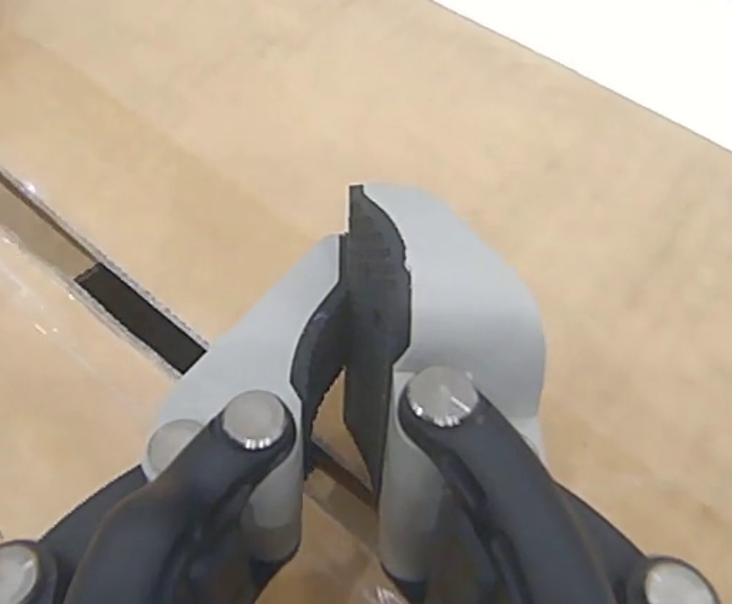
> depth check: the point at (611,67) vs the point at (704,164), which is farther
Answer in JSON.
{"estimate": "point at (611,67)"}
> camera distance: the point at (100,415) less than the point at (228,148)? Answer in JSON.
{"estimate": true}
> Depth reading at the point at (637,404)? Report lengths in m. A rough figure will do. Answer in JSON.
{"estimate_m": 0.14}
> Give the 3D distance separating the point at (74,404) and the point at (704,164). Report lengths in m. A rough figure will do. Answer in JSON.
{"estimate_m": 0.16}
> Distance between the point at (611,67) and the point at (698,408) please
Report lengths in m. A rough figure will do. Answer in JSON.
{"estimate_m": 0.29}
> I need to know if the point at (698,408) is closer than 0.085 metres to the camera. Answer in JSON.
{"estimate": false}
> please estimate depth for the point at (74,404)
Report lengths in m. A rough figure will do. Answer in JSON.
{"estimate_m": 0.15}
